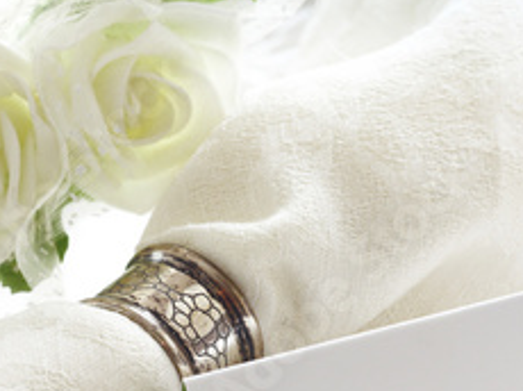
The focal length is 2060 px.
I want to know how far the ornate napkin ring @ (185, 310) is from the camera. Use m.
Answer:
0.402 m.
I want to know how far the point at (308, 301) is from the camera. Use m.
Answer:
0.415 m.
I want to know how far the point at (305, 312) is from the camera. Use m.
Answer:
0.416 m.
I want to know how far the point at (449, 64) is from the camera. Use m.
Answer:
0.451 m.
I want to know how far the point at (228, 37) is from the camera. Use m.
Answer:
0.424 m.
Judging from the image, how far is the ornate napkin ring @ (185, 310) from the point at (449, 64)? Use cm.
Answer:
9.0 cm.
